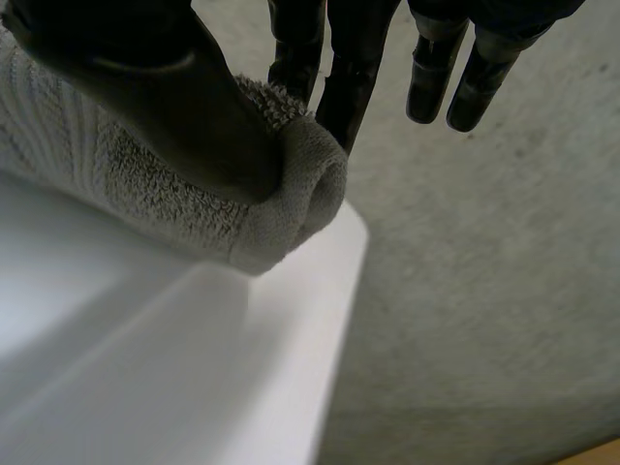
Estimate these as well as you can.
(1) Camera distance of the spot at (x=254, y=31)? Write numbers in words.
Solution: Twenty-three inches.
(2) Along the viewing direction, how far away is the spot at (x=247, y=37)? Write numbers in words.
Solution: Twenty-three inches.
